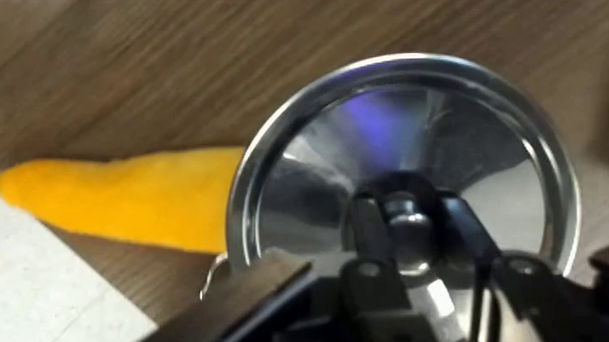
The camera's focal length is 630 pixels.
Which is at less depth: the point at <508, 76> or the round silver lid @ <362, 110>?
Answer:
round silver lid @ <362, 110>
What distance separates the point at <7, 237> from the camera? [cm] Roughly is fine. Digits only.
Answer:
100
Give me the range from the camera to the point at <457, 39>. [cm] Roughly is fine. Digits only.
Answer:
23
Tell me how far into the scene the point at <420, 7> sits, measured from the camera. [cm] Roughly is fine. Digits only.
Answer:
22
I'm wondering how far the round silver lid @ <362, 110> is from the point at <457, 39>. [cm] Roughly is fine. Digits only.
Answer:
8
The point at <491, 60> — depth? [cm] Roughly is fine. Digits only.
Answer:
23
